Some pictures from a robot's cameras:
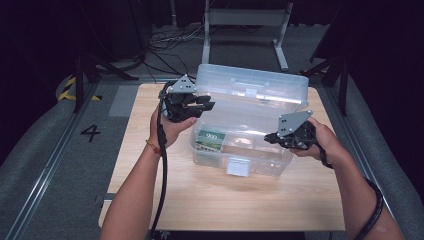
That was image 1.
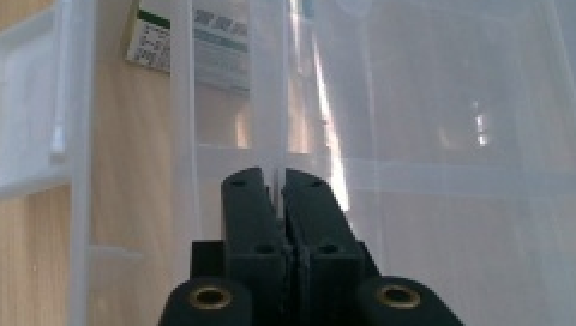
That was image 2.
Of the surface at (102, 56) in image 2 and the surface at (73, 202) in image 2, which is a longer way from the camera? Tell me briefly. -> It would be the surface at (102, 56) in image 2.
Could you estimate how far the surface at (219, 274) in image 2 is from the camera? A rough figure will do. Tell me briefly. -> The surface at (219, 274) in image 2 sits about 9 centimeters away.
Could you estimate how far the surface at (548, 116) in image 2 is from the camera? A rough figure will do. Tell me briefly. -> 28 centimeters.
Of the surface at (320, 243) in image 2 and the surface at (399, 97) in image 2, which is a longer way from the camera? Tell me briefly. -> It would be the surface at (399, 97) in image 2.
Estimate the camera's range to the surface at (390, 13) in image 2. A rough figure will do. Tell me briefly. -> 25 centimeters from the camera.
